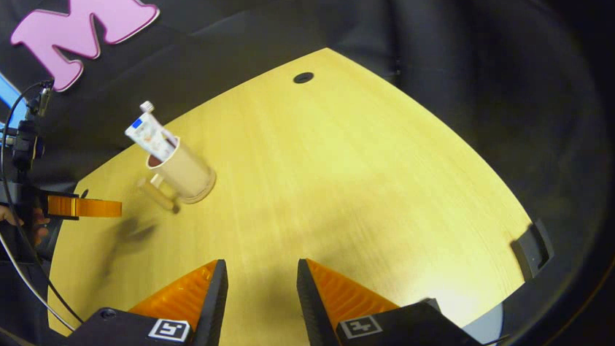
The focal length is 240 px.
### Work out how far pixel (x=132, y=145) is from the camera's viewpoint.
605 mm

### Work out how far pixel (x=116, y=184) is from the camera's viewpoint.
499 mm

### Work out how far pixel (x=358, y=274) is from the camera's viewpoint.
231 mm

